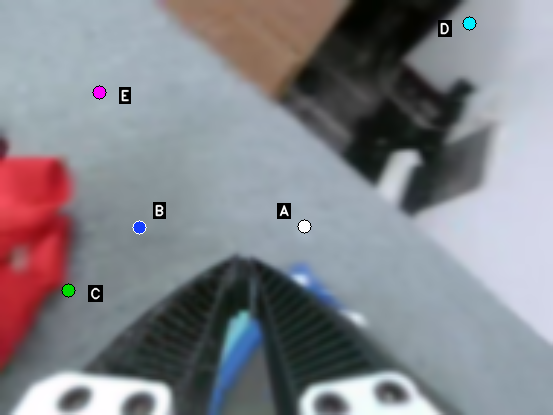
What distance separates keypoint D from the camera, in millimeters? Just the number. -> 1173
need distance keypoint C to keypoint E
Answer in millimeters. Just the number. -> 176
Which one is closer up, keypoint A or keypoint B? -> keypoint B
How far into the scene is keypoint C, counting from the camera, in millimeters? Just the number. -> 299
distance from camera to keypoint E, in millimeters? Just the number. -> 357
